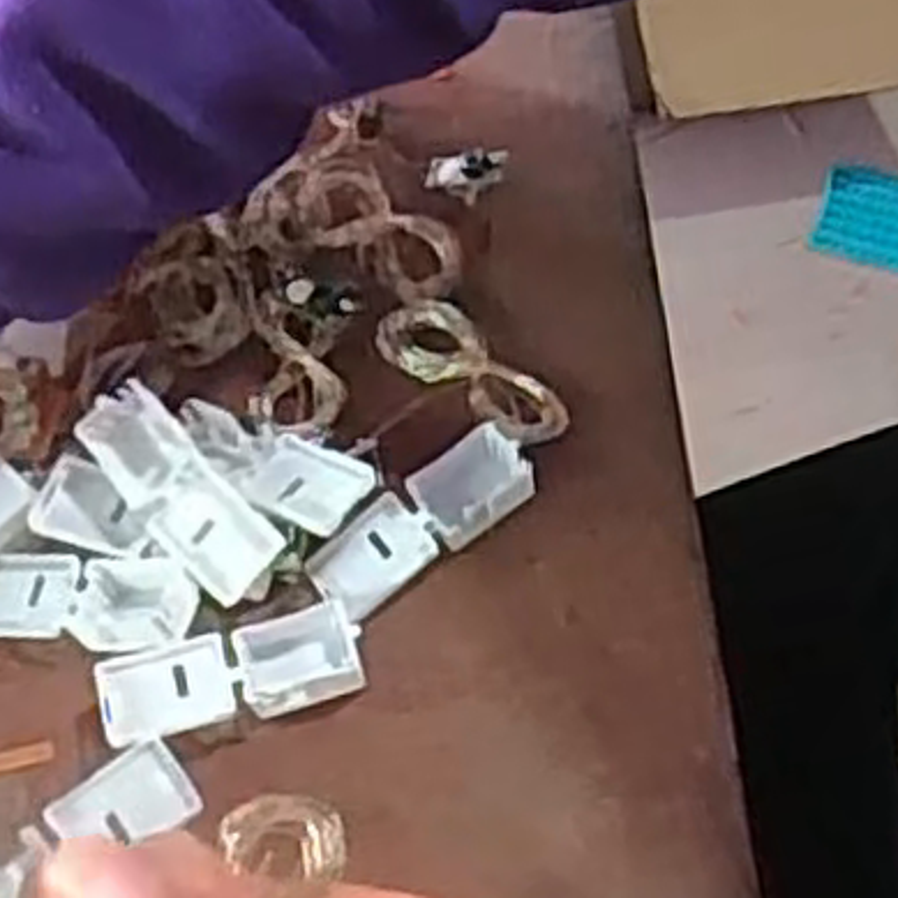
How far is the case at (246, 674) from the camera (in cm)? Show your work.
Opposite edges: (100, 714), (358, 642)
Physical size ≈ 5.9 cm
Apparent size = √((358 − 100)² + (714 − 642)²) = 268 px
Focal length ≈ 1540 px
Depth = focal length × physical size ÷ apparent size = 1540 × 5.9 ÷ 268 = 33.9 cm
